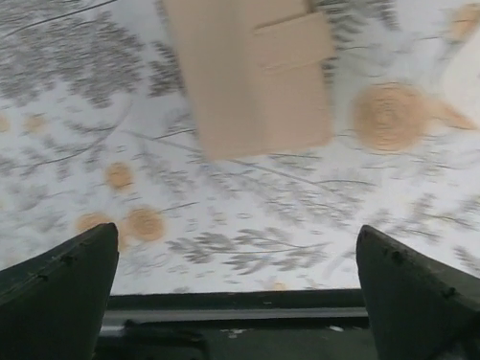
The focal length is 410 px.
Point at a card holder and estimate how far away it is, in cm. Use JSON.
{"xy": [249, 42], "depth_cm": 20.1}
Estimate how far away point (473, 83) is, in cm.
20.4
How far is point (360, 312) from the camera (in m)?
0.28
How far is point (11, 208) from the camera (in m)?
0.32
